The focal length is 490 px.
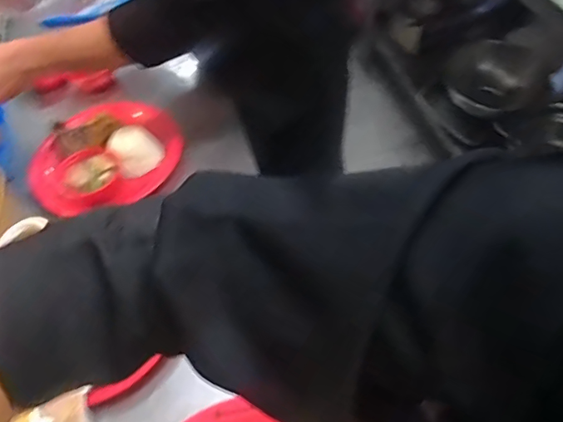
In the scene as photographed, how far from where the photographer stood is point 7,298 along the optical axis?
0.642ft

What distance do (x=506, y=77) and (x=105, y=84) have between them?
4.294ft

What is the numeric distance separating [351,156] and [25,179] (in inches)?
46.35

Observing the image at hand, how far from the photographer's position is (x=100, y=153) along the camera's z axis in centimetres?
78.8

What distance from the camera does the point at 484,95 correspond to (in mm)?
1726

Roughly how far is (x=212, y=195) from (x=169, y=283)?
0.04 metres

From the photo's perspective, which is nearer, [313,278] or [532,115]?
[313,278]

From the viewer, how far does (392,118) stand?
5.470 feet

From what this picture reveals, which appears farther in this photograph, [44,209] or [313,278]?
[44,209]

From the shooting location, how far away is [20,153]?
0.81 m

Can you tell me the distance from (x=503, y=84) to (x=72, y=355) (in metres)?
1.74

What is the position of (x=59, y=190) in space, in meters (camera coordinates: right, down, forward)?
(-0.346, -0.032, 0.756)

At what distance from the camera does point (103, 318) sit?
0.21m

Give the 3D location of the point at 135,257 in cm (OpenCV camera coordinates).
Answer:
(-6.4, 2.0, 21.2)

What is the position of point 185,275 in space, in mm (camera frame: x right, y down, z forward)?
(-39, 26, 199)

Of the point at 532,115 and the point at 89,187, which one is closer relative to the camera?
the point at 89,187

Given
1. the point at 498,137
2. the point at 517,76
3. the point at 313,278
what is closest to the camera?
the point at 313,278

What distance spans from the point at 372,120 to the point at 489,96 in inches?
16.87

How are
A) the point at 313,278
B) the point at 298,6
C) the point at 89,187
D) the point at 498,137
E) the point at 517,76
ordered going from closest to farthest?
1. the point at 313,278
2. the point at 89,187
3. the point at 298,6
4. the point at 498,137
5. the point at 517,76

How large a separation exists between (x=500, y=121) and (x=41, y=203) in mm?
1289

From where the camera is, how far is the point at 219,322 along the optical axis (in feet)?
0.66

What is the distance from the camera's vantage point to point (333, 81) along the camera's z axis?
98.7 centimetres
